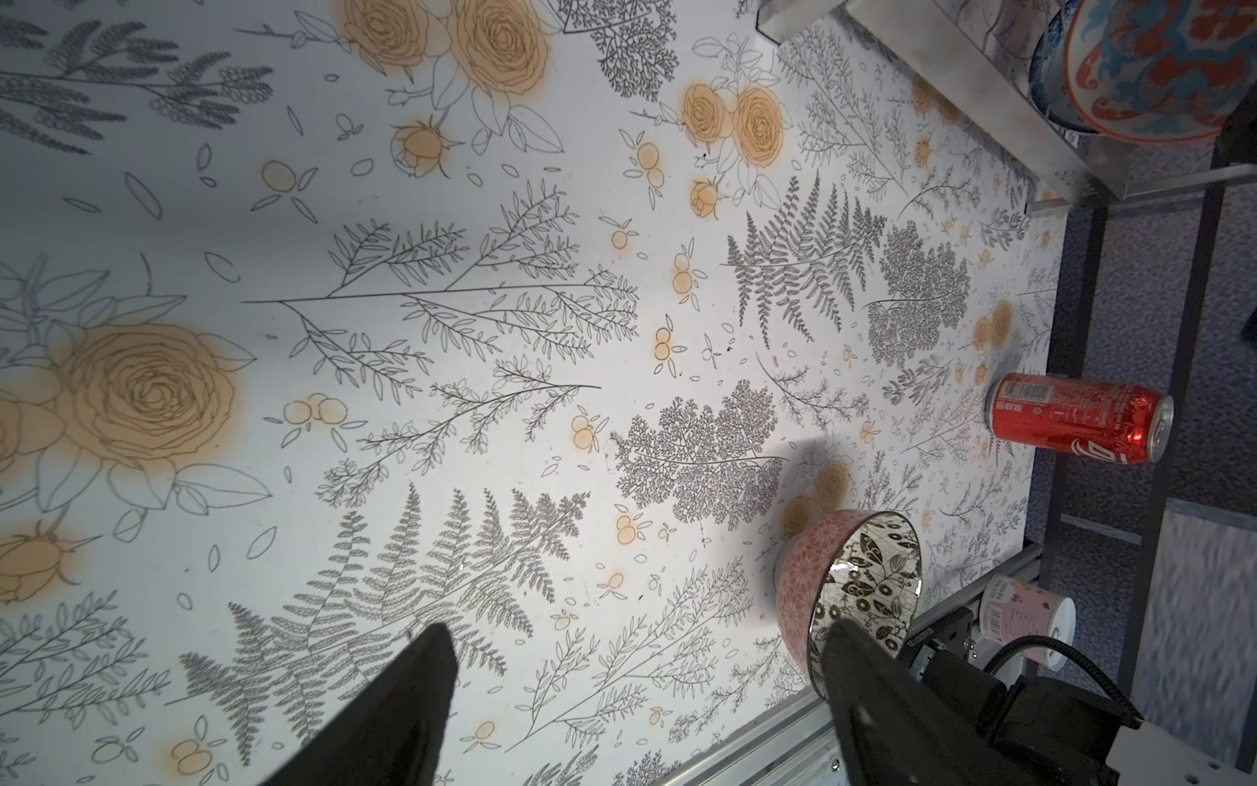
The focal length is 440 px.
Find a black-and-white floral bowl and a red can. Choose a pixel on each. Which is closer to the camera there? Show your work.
Black-and-white floral bowl: at (865, 585), depth ≈ 32.6 cm
Red can: at (1074, 425), depth ≈ 39.1 cm
Depths: 32.6 < 39.1
Closer to the camera: black-and-white floral bowl
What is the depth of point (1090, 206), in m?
0.403
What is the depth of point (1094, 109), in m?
0.277
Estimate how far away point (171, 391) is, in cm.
14.3
